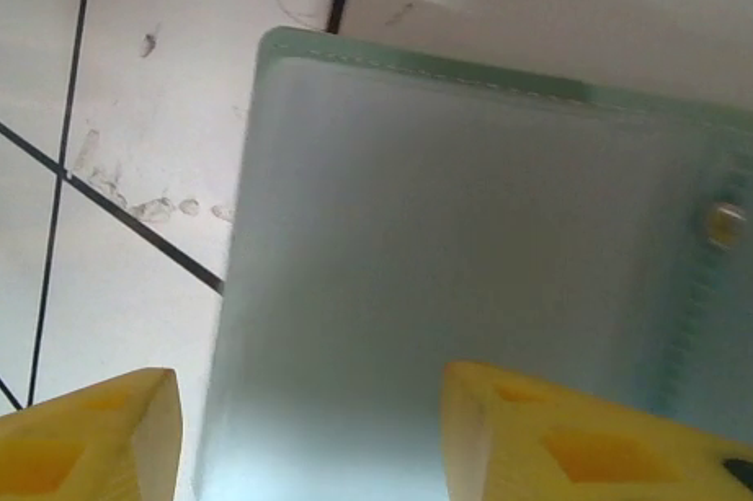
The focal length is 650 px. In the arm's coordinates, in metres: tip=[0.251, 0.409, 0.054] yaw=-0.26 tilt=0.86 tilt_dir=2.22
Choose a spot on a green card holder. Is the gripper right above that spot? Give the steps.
Green card holder: at (474, 235)
Going straight down, the gripper lands at: (416, 355)
Gap right in the image: about 0.012 m
Gap up in the image: about 0.022 m
Image right, in the arm's axes = (cos(yaw), sin(yaw)) = (cos(-0.26), sin(-0.26)) = (0.966, -0.257)
Image up, in the arm's axes = (-sin(yaw), cos(yaw)) = (0.257, 0.966)
Move = gap right * image right + gap up * image up = 0.012 * (0.966, -0.257) + 0.022 * (0.257, 0.966) = (0.017, 0.018) m
Goal = tip + move = (0.251, 0.409) + (0.017, 0.018) = (0.268, 0.427) m
Length of the move = sqrt(0.017^2 + 0.018^2) = 0.025 m
Lined up (within 0.02 m)? 0.025 >= 0.02, so no
